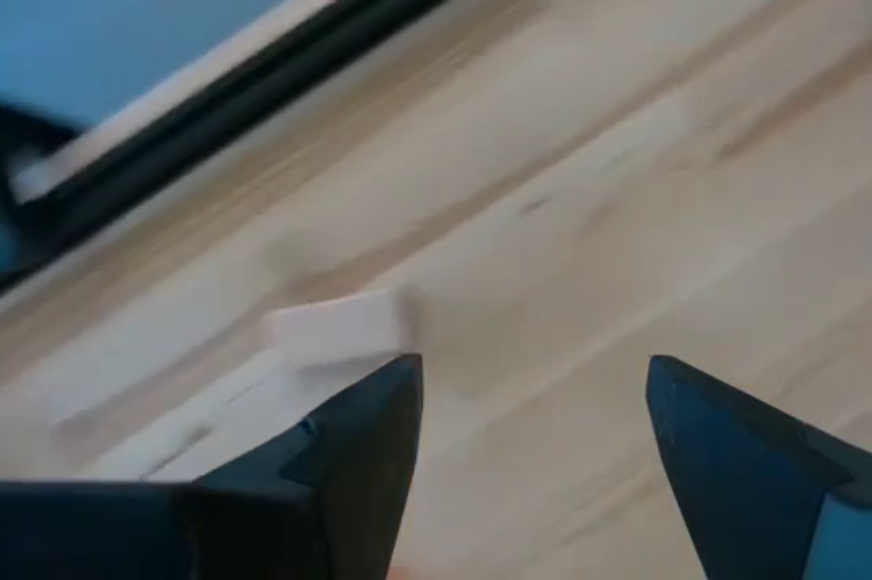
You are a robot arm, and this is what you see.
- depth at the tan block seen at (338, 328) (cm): 25
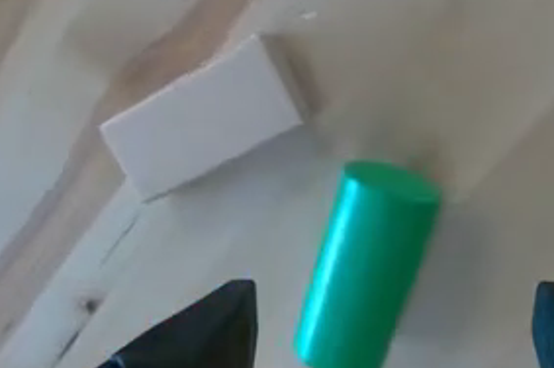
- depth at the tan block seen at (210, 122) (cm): 19
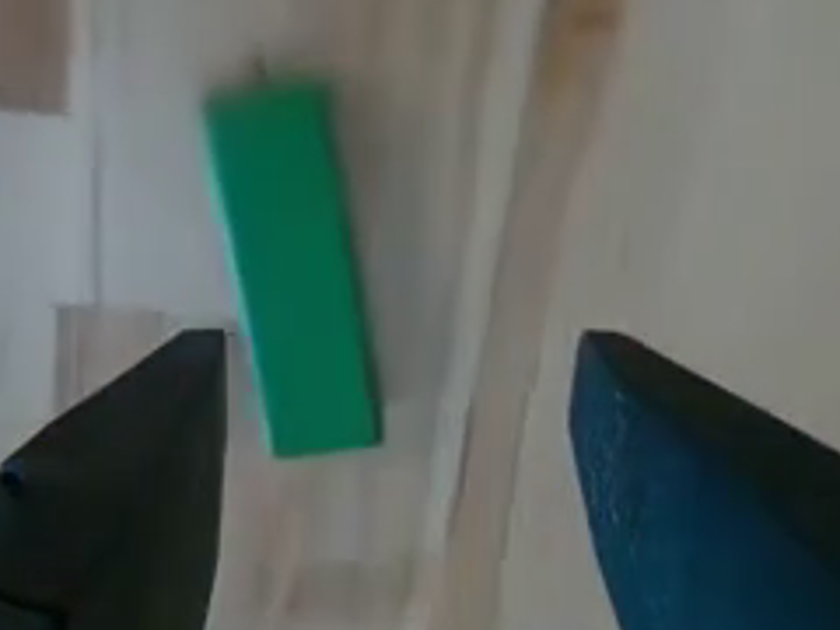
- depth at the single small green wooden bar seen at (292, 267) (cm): 22
